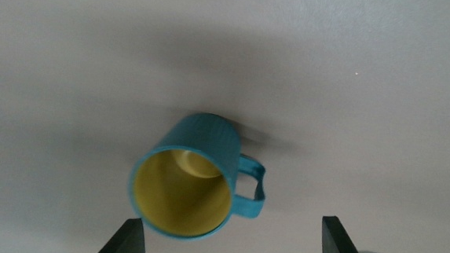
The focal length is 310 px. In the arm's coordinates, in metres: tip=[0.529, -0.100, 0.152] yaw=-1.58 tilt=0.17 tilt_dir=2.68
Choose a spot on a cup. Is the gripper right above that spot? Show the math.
Cup: pixel (184, 196)
Where the gripper would land: (252, 130)
Offset right in the image ≈ -0.064 m
Offset up in the image ≈ -0.057 m
Image right, in the arm's axes = (cos(yaw), sin(yaw)) = (cos(-1.58), sin(-1.58)) = (-0.009, -1.000)
Image up, in the arm's axes = (-sin(yaw), cos(yaw)) = (1.000, -0.009)
Move = offset right · image right + offset up · image up = -0.064 · (-0.009, -1.000) + (-0.057) · (1.000, -0.009) = (-0.056, 0.065) m
New position = tip + move = (0.529, -0.100) + (-0.056, 0.065) = (0.473, -0.035) m
Length of the move = √((-0.056)² + 0.065²) = 0.086 m
Lined up (within 0.02 m)? 0.086 ≥ 0.02, so no
